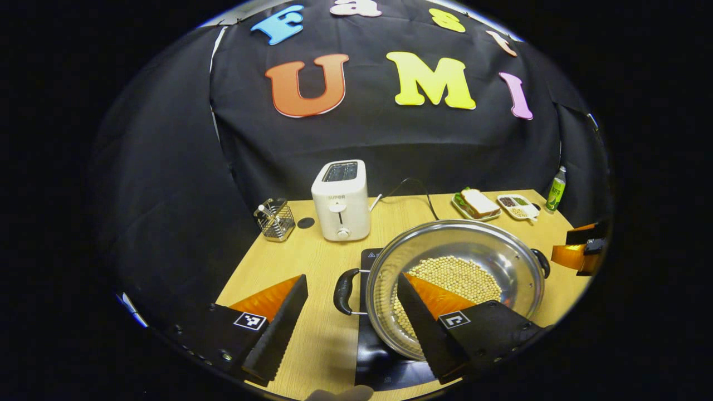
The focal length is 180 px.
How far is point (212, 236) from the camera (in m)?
0.489
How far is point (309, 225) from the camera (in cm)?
47.9
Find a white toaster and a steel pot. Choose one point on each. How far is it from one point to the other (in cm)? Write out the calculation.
White toaster: pixel (341, 199), depth ≈ 34.5 cm
Steel pot: pixel (503, 252), depth ≈ 21.4 cm
Difference in the image plane ≈ 29.9 cm
Depth difference = 34.5 − 21.4 = 13.1 cm
Straight-line distance = √(difference in the image plane² + depth difference²) = √(29.9² + 13.1²) = 32.6 cm
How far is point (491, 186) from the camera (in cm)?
63.5
